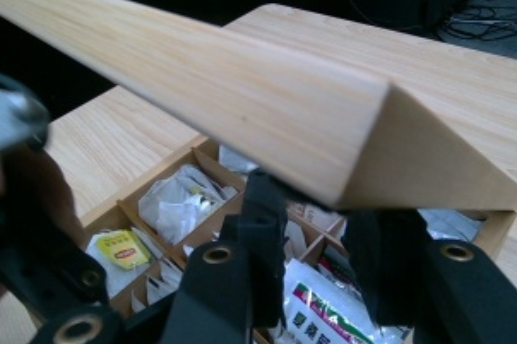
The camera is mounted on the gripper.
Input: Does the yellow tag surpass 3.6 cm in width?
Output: no
